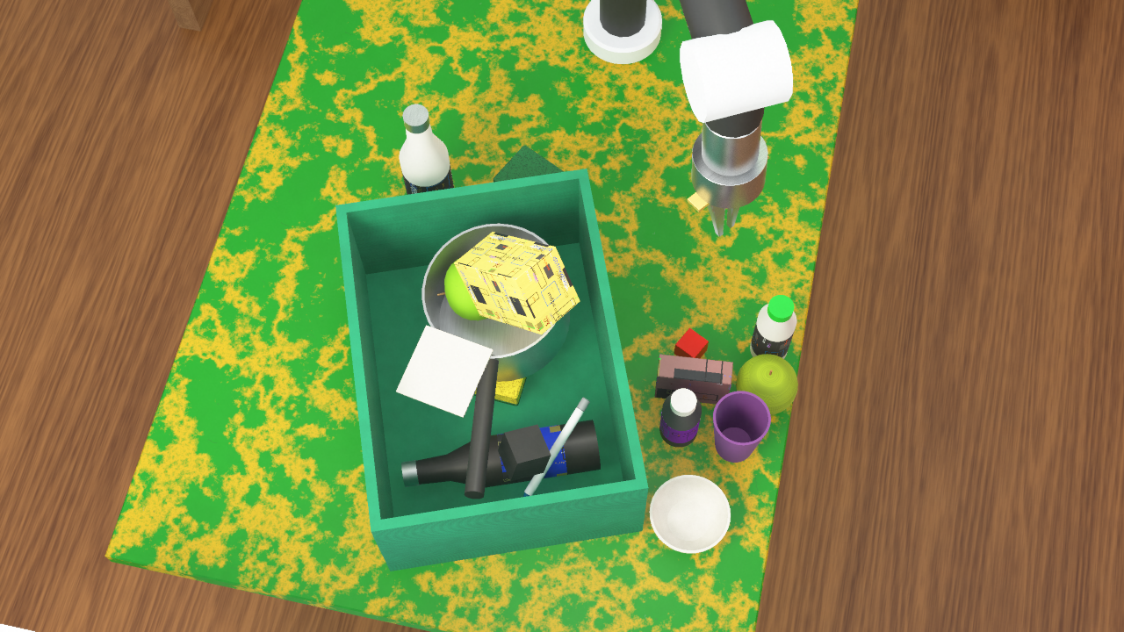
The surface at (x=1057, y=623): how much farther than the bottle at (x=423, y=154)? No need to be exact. About 0.8 m.
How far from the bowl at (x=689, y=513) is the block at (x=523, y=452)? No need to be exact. Estimated: 0.2 m.
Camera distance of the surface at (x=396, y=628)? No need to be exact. Maybe 2.5 m.
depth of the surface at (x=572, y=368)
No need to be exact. Close to 1.8 m.
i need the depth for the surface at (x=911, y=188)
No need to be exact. Approximately 2.9 m.
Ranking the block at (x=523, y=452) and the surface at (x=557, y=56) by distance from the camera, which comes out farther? The more distant is the surface at (x=557, y=56).
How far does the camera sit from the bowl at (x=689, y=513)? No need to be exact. That's 1.7 m.
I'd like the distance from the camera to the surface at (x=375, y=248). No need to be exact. It's about 1.8 m away.
